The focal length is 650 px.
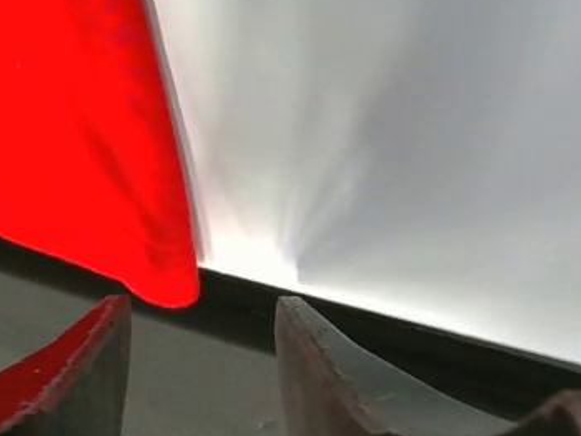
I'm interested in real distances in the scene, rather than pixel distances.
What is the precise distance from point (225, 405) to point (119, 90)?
12.1 centimetres

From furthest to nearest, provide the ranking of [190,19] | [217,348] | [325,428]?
[217,348] → [190,19] → [325,428]

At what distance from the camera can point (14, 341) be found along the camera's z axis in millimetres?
270

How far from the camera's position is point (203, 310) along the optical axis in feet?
0.650

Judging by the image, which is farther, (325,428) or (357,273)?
(357,273)

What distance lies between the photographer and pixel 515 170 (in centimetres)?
13.3

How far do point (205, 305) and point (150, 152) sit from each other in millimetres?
62

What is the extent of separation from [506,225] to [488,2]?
0.159ft

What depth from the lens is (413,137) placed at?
0.446ft

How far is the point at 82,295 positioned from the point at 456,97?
0.143 metres

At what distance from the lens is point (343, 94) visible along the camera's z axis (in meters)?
0.136

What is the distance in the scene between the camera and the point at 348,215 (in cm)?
15.6

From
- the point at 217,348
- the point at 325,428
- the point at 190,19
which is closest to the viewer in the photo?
the point at 325,428

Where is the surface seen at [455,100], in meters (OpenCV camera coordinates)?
(0.030, -0.022, 0.127)

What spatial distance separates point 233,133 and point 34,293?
12.1cm

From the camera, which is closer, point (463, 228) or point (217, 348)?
point (463, 228)

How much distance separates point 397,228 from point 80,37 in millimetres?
81

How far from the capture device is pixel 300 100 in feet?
0.461

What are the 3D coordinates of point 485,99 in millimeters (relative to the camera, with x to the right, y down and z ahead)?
(35, -21, 125)

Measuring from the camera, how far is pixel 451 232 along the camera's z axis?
0.485 ft

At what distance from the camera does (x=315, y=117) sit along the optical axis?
0.142 m

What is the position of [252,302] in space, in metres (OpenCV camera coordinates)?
(-0.012, 0.025, 0.195)
